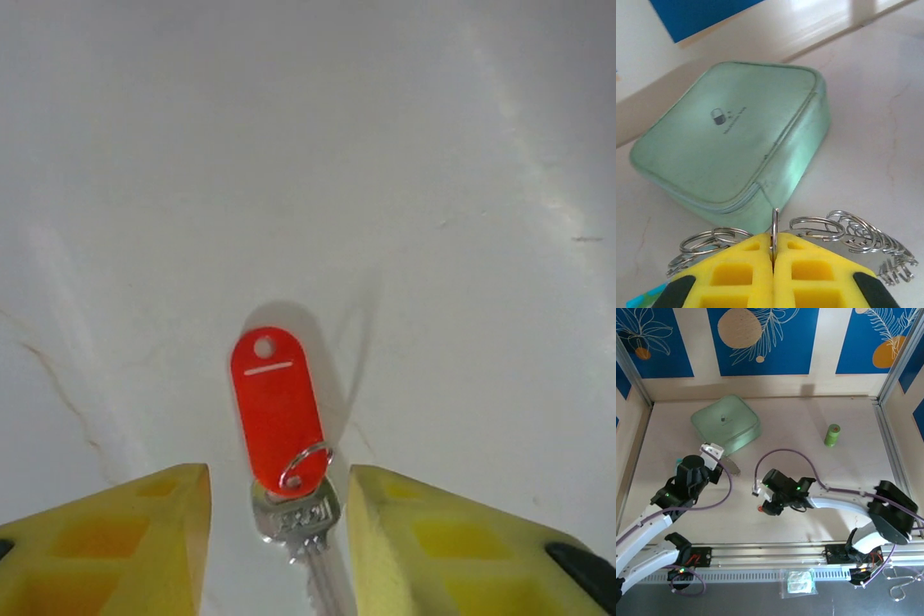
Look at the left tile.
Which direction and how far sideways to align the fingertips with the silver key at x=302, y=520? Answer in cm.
0.7 centimeters to the right, more or less.
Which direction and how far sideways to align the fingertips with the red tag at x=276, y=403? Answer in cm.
0.1 centimeters to the left, more or less.
